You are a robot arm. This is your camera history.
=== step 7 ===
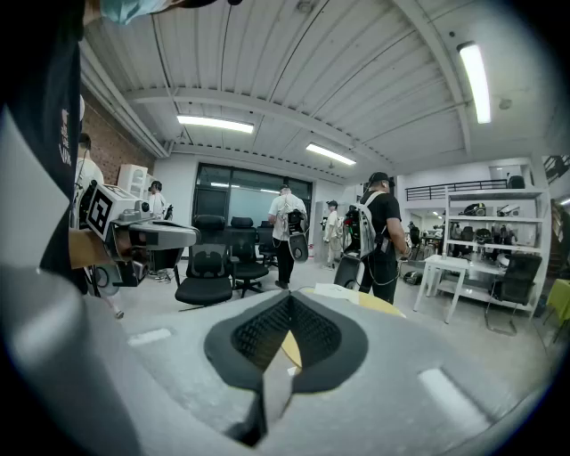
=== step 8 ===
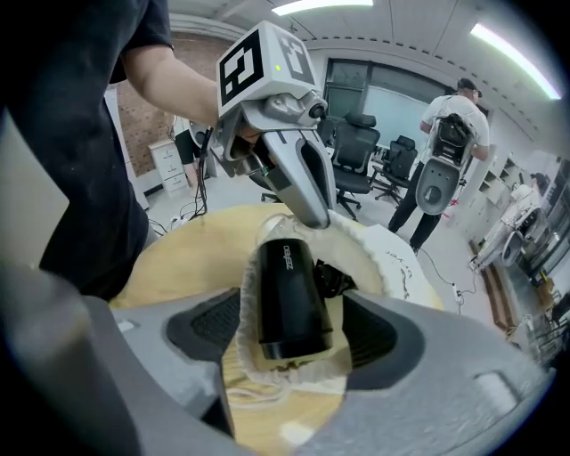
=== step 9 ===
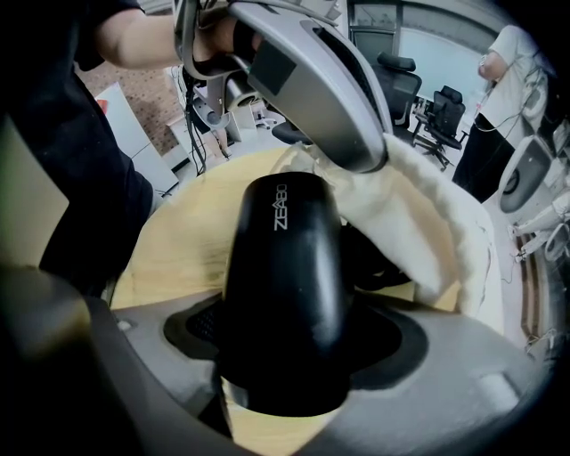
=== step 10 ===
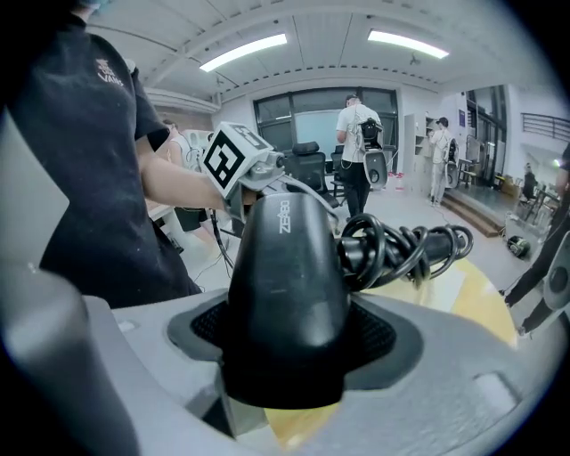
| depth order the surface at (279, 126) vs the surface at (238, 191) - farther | the surface at (279, 126) |
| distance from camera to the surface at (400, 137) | 236 centimetres |
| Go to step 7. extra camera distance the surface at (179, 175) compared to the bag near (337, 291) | 217 centimetres |
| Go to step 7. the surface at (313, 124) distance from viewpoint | 196 centimetres |
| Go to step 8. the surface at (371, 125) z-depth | 115 centimetres |
